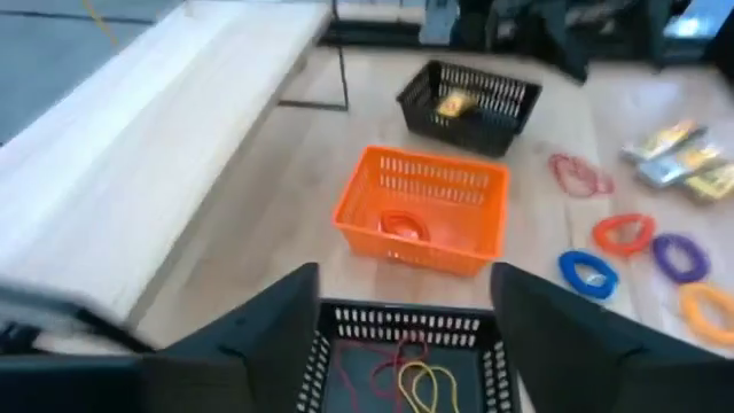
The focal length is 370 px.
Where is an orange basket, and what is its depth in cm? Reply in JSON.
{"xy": [419, 213], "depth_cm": 41.3}
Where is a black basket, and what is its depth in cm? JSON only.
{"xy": [483, 132], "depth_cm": 44.0}
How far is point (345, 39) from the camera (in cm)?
65.8
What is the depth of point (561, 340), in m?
0.073
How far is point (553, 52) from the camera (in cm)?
34.3
